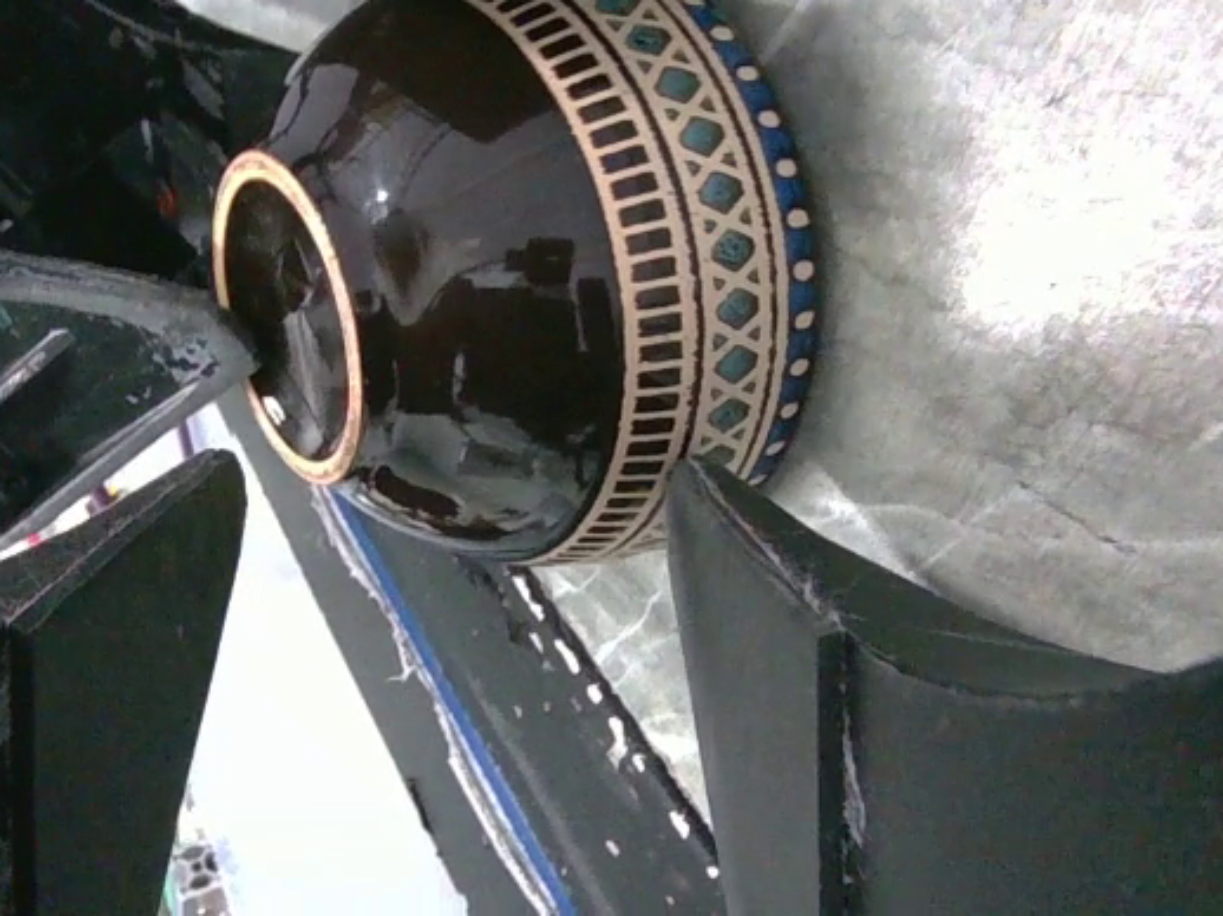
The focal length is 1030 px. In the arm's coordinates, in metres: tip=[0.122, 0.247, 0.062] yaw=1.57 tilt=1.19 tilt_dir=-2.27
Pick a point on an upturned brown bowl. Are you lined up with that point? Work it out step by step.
Upturned brown bowl: pixel (537, 256)
Going straight down, the gripper lands at: (453, 473)
Offset right in the image ≈ 0.013 m
Offset up in the image ≈ 0.033 m
Image right, in the arm's axes = (cos(yaw), sin(yaw)) = (cos(1.57), sin(1.57)) = (0.001, 1.000)
Image up, in the arm's axes = (-sin(yaw), cos(yaw)) = (-1.000, 0.001)
Move = offset right × image right + offset up × image up = 0.013 × (0.001, 1.000) + 0.033 × (-1.000, 0.001) = (-0.033, 0.013) m
Goal = tip + move = (0.122, 0.247) + (-0.033, 0.013) = (0.089, 0.260) m
Distance to move = √((-0.033)² + 0.013²) = 0.035 m
Lined up (within 0.02 m)? 0.035 ≥ 0.02, so no
